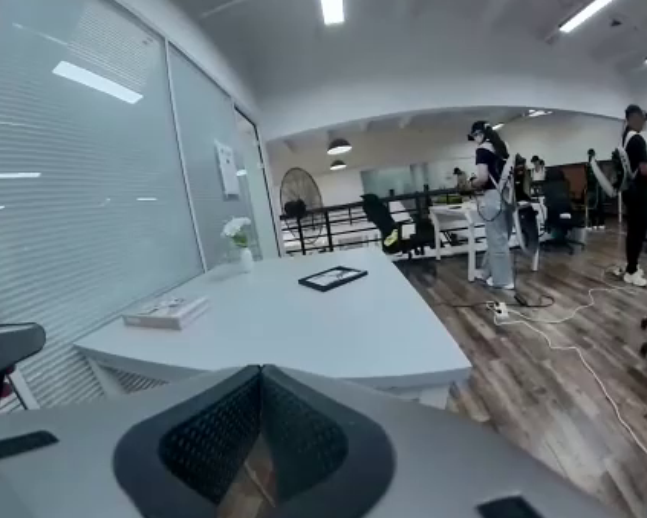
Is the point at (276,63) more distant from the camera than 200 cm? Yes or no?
yes
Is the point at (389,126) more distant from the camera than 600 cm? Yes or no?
no
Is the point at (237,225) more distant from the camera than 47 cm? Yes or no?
yes
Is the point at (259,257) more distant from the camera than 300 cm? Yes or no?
no
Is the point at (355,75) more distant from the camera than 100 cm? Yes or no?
yes
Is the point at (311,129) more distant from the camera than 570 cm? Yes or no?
no
